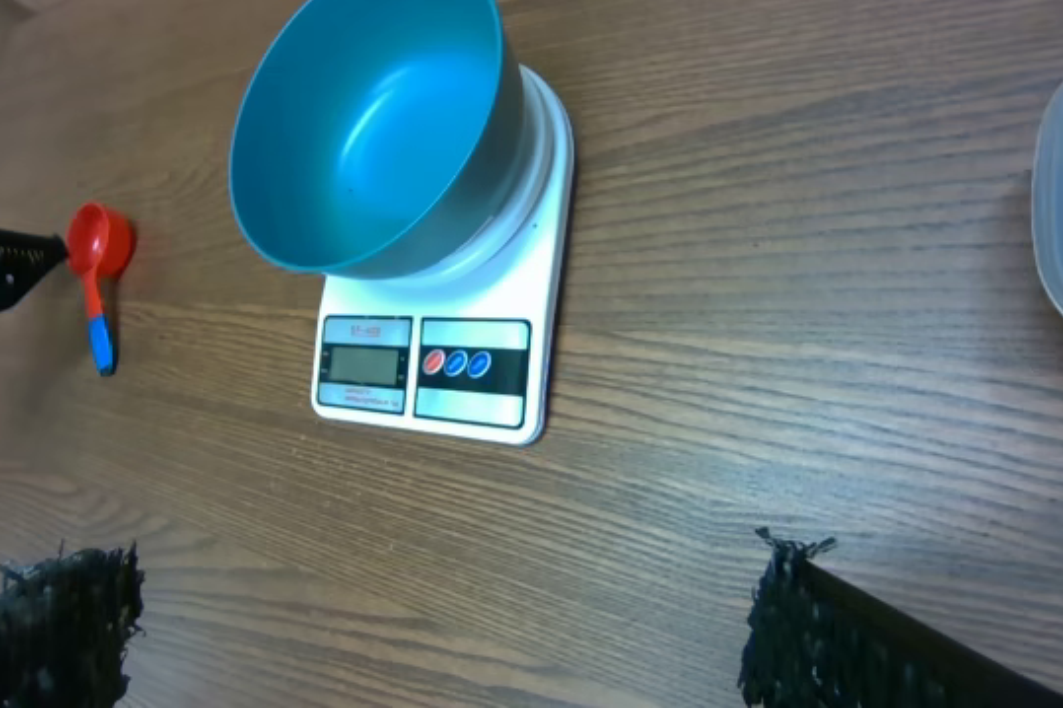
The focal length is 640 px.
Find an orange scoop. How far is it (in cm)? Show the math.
Location: (97, 237)
Edge pixels: (100, 206), (100, 373)
Size in the image = 373 − 206 = 167 px
Physical size ≈ 14.9 cm
Depth = focal length × physical size ÷ size in the image = 640 × 14.9 ÷ 167 = 57.1 cm
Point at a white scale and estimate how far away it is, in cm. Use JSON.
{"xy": [436, 336], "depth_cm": 35.0}
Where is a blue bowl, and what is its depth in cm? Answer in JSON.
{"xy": [379, 139], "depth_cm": 37.7}
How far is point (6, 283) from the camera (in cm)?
48.6
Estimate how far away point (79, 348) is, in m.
0.581
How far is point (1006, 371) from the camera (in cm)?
23.6
